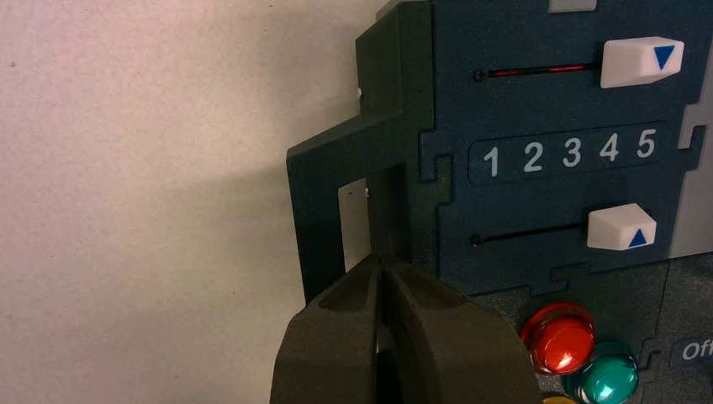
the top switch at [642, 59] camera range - 12.2 centimetres
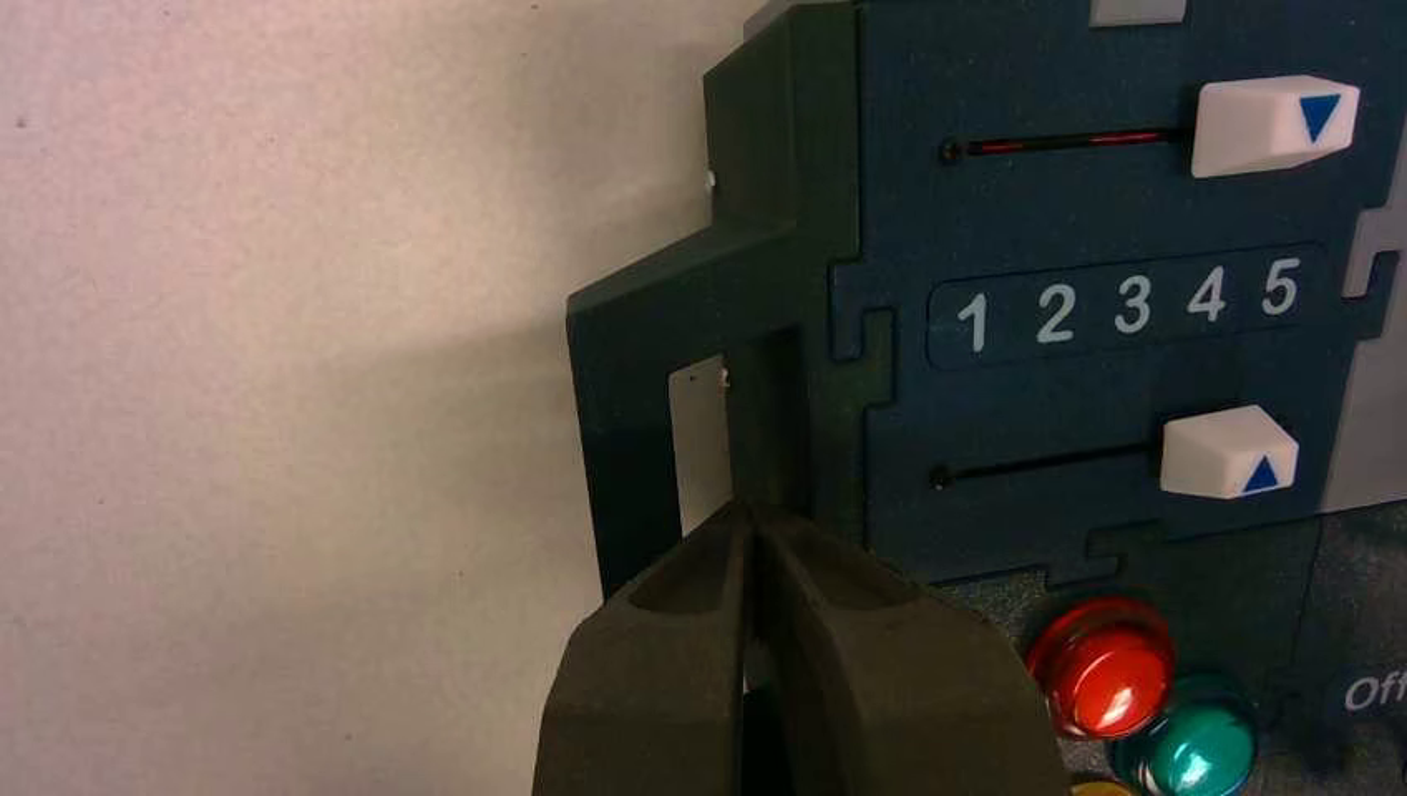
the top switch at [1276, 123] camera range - 12.1 centimetres
